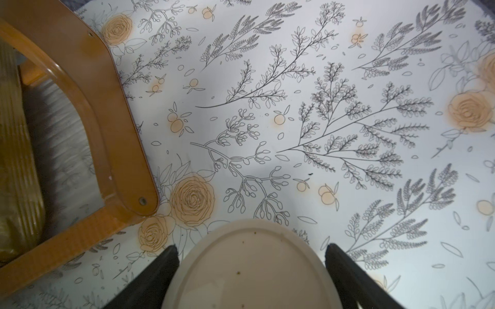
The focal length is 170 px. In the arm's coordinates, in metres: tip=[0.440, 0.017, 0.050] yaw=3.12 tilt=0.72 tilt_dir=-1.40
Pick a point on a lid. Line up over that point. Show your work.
Lid: at (248, 278)
Spot straight below the gripper: (251, 254)
Offset right in the image ≈ 0.002 m
Offset up in the image ≈ -0.004 m
Image right, in the arm's axes = (cos(yaw), sin(yaw)) = (cos(3.12), sin(3.12)) = (-1.000, 0.022)
Image up, in the arm's axes = (-sin(yaw), cos(yaw)) = (-0.022, -1.000)
Move = offset right × image right + offset up × image up = 0.002 × (-1.000, 0.022) + (-0.004) × (-0.022, -1.000) = (-0.002, 0.004) m
Goal = tip + move = (0.440, 0.017) + (-0.002, 0.004) = (0.438, 0.021) m
Distance to move = √((-0.002)² + 0.004²) = 0.004 m
Lined up already (within 0.02 m)? 0.004 < 0.02, so yes
